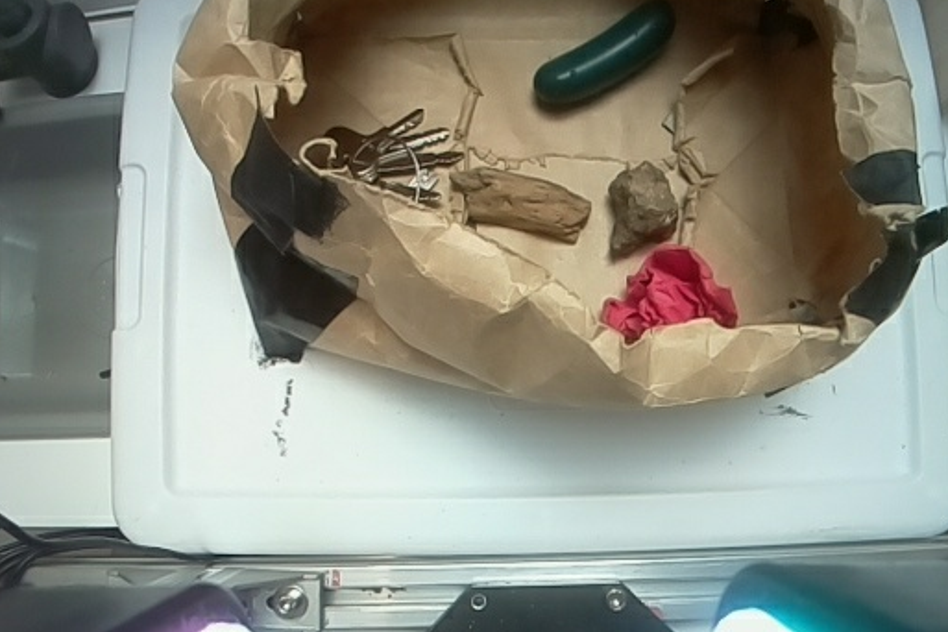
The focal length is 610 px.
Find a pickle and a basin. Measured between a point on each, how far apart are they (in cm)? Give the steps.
Pickle: pixel (605, 56), depth: about 28.0 cm
Basin: pixel (17, 305), depth: about 29.5 cm
Gap in the image plane: about 31.4 cm
Depth gap = 29.5 - 28.0 = 1.5 cm
Distance = sqrt(gap in the image plane^2 + depth gap^2) = sqrt(31.4^2 + 1.5^2) = 31.4 cm
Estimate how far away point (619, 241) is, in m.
0.282
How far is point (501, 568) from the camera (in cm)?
27.8
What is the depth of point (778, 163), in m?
0.287
